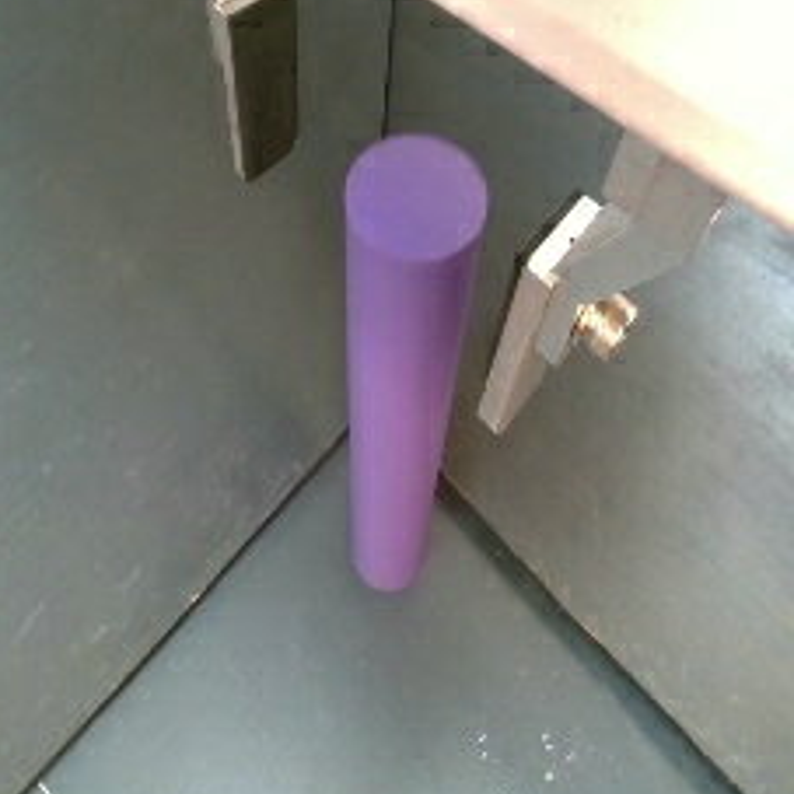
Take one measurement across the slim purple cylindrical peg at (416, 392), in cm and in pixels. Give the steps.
Actual span ≈ 14.1 cm
Opposite edges: (416, 138), (416, 568)
Apparent span = 568 − 138 = 430 px
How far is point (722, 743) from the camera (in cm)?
19.1
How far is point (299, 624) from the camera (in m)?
0.229
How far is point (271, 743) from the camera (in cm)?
20.9
